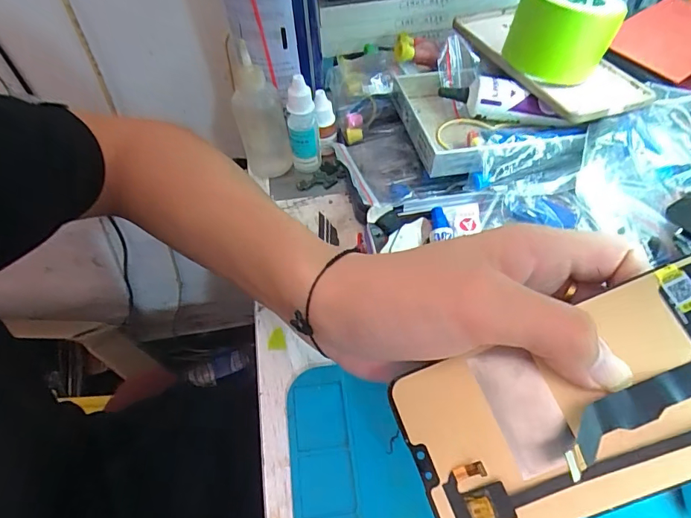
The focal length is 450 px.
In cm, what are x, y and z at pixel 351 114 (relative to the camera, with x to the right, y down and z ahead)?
(0.4, -11.4, 35.9)

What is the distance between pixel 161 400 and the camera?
0.518 meters

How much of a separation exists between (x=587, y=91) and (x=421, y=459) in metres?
0.298

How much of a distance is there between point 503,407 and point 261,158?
255 millimetres

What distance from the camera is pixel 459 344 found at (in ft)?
0.567

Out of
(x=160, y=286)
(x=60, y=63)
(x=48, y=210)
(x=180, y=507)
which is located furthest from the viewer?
(x=160, y=286)

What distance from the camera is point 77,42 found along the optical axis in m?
0.505

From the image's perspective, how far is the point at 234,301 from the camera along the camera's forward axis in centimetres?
105.4

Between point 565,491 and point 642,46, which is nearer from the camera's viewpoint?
point 565,491

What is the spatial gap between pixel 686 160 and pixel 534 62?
137 millimetres

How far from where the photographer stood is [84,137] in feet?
1.062

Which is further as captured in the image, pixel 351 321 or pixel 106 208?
pixel 106 208

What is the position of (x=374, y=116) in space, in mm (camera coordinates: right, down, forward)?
(23, -113, 359)

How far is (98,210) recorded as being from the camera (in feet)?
1.159

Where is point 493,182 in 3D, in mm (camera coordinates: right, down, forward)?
(100, -52, 308)

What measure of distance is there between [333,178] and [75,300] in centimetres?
76.2

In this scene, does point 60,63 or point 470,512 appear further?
point 60,63

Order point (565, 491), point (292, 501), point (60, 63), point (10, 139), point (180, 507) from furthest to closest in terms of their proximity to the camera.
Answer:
point (60, 63)
point (180, 507)
point (10, 139)
point (292, 501)
point (565, 491)

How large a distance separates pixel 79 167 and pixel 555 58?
0.361 metres

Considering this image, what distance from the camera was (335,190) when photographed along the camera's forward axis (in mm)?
354

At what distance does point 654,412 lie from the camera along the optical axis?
0.165 m

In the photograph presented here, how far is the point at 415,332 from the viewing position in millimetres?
171

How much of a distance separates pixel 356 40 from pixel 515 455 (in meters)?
0.379
